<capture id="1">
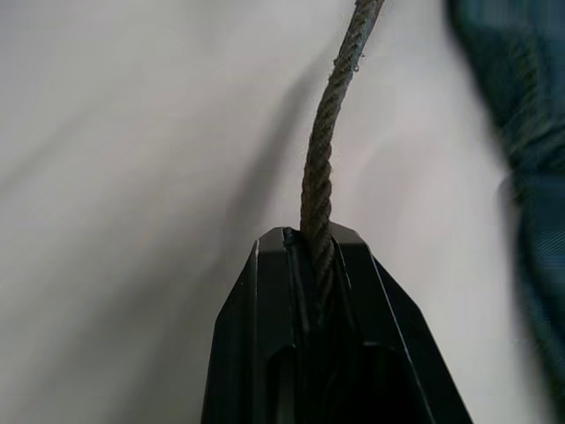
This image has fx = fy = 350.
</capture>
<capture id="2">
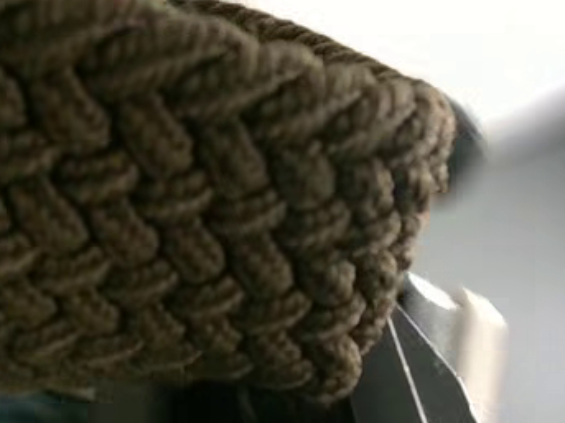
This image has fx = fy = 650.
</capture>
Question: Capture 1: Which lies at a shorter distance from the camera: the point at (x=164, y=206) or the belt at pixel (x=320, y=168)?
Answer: The belt at pixel (x=320, y=168).

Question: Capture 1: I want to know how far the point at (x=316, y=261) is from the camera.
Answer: Approx. 2.8 inches.

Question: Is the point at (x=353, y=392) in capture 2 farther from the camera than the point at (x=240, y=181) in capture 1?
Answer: No.

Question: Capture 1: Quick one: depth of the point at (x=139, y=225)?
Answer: Approx. 4.4 inches.

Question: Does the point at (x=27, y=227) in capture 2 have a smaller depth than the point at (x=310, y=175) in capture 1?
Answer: Yes.

